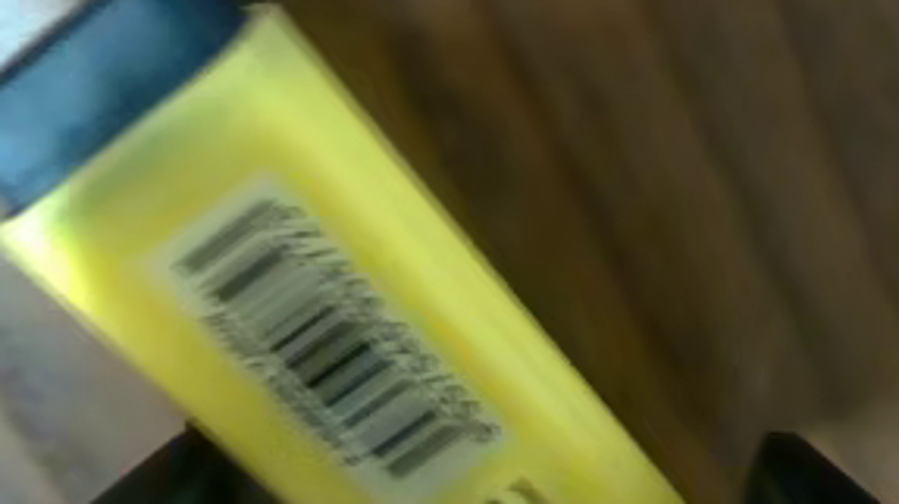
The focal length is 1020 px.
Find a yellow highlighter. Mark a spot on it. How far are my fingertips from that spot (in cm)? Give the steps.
Where the fingertips would meet: pixel (466, 490), depth ≈ 9.5 cm
Yellow highlighter: pixel (230, 226), depth ≈ 7.4 cm
Forward = object depth - fingertip depth = 7.4 - 9.5 = -2.1 cm
Right of the fingertips ≈ -1.7 cm
Down from the fingertips ≈ -2.7 cm
Total distance = √(forward² + right² + down²) = √((-2.1)² + (-1.7)² + (-2.7)²) = 3.8 cm
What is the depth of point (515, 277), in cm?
9.5
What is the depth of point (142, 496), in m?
0.078
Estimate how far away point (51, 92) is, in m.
0.075
